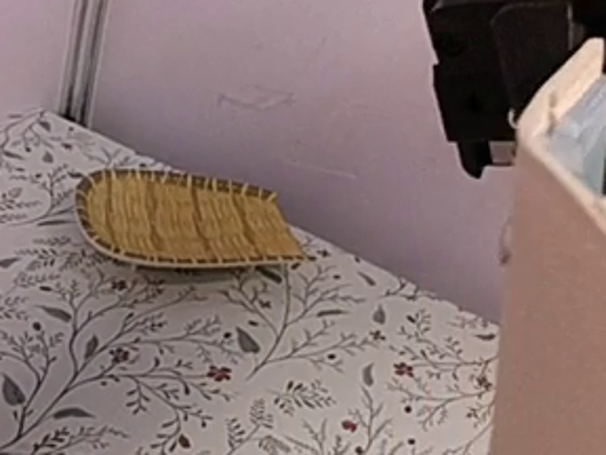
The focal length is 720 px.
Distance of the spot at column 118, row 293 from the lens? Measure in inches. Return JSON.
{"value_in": 22.7}
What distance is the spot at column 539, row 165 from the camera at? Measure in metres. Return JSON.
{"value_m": 0.089}
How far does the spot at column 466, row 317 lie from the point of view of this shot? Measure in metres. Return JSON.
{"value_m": 0.701}
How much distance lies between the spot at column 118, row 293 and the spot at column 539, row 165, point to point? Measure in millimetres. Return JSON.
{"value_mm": 524}
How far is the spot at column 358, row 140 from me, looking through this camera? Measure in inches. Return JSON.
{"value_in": 30.5}
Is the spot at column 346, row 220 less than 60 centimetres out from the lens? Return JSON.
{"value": false}
